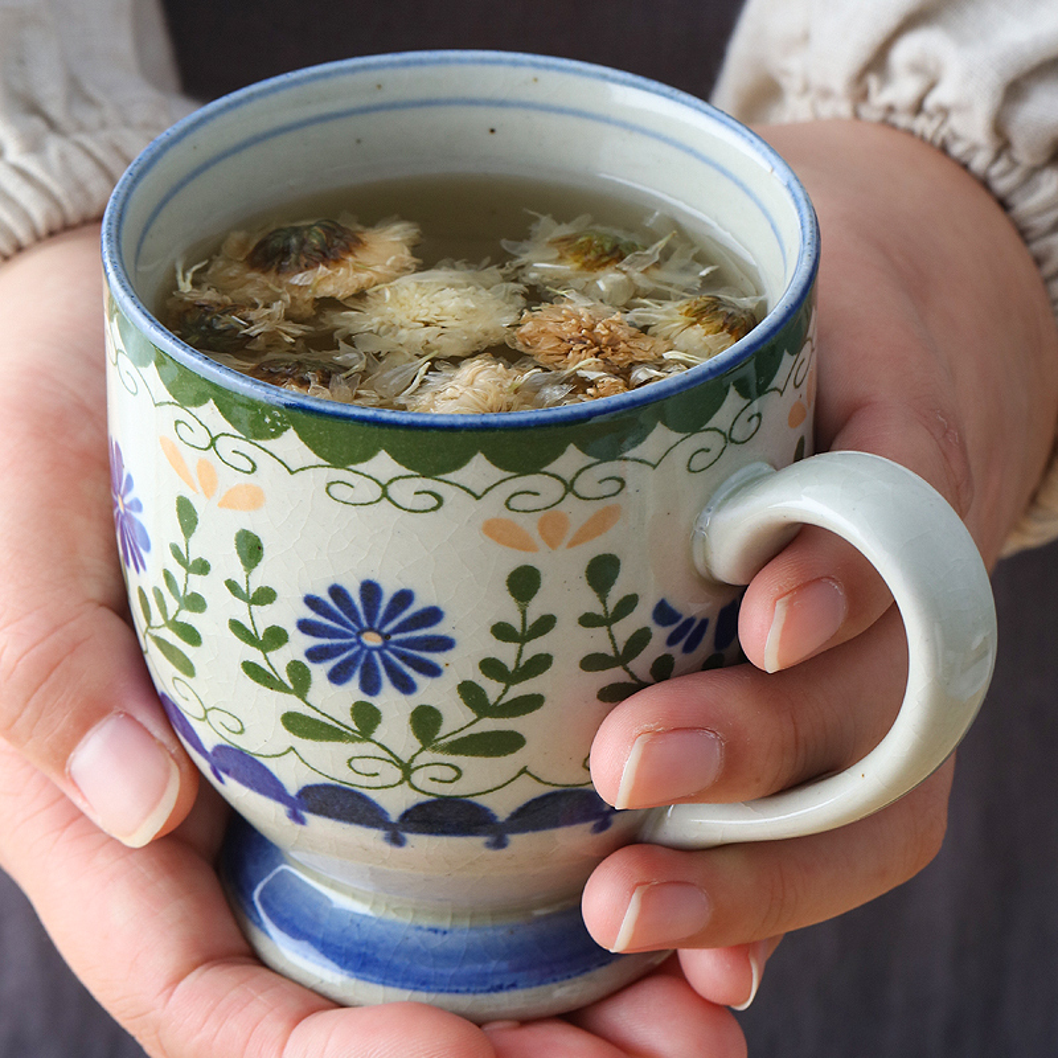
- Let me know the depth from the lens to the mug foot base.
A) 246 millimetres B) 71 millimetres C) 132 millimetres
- A) 246 millimetres
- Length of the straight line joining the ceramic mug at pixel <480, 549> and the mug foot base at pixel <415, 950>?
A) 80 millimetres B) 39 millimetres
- A) 80 millimetres
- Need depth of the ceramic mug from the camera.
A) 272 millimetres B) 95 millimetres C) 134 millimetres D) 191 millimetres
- D) 191 millimetres
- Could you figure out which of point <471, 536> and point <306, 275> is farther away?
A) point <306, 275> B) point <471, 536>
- A) point <306, 275>
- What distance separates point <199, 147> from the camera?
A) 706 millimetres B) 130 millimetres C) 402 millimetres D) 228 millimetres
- D) 228 millimetres
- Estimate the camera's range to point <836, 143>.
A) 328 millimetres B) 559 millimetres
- A) 328 millimetres
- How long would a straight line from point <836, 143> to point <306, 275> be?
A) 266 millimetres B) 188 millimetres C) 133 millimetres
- C) 133 millimetres
